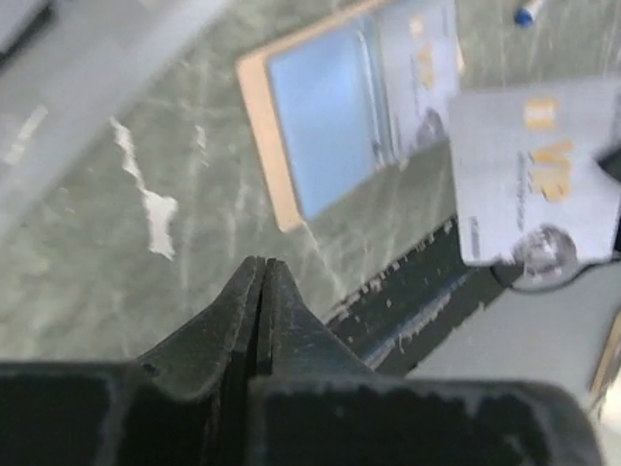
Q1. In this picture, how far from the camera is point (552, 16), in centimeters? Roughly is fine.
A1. 43 cm

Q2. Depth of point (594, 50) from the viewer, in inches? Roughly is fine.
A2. 20 in

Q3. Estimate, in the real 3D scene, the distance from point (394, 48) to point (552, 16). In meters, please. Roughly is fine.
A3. 0.19 m

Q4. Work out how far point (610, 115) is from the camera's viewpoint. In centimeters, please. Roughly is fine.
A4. 17 cm

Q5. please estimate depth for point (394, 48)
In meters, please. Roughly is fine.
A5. 0.32 m

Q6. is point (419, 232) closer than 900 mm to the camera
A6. yes

